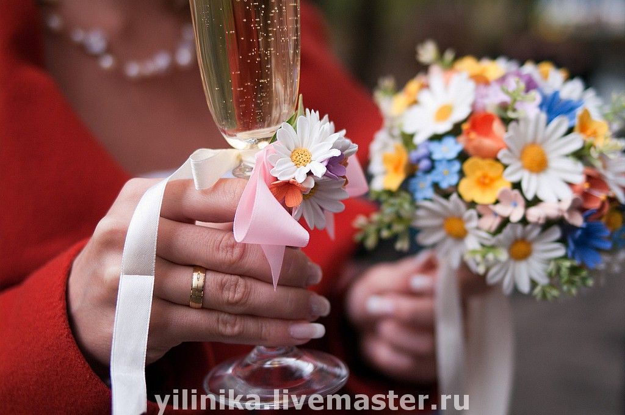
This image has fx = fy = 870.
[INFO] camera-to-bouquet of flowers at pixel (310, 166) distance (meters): 0.345
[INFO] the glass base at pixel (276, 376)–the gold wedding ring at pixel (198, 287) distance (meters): 0.065
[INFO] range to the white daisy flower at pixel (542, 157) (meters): 0.427
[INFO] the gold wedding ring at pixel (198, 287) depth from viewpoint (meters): 0.365
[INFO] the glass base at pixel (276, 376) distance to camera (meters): 0.401
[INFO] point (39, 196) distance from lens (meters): 0.471
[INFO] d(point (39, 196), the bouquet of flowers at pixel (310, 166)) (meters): 0.195
